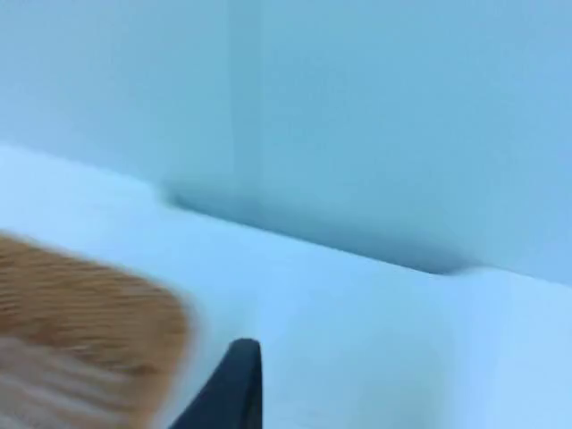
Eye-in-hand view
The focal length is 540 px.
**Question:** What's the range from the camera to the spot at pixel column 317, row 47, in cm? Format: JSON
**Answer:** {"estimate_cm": 47.7}

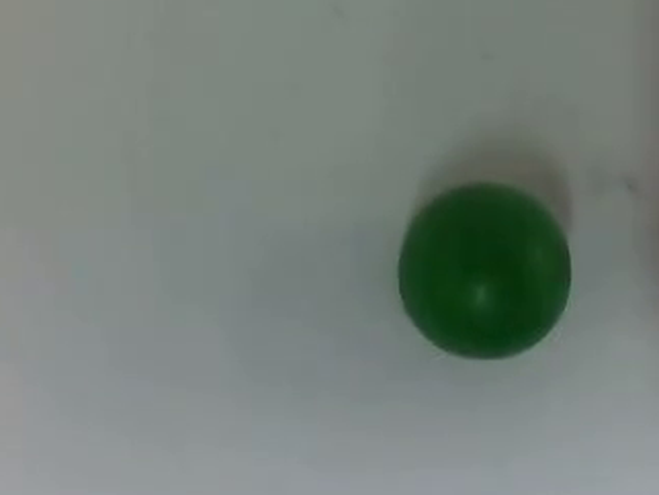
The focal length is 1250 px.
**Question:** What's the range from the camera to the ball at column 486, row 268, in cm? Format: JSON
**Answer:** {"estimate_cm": 29.7}

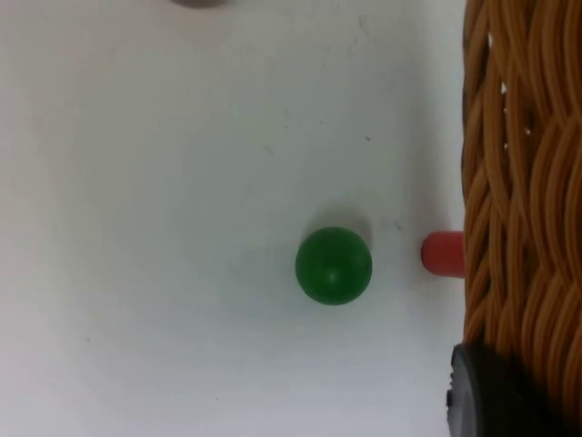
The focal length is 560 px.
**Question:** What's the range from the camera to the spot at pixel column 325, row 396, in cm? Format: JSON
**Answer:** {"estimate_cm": 33.5}

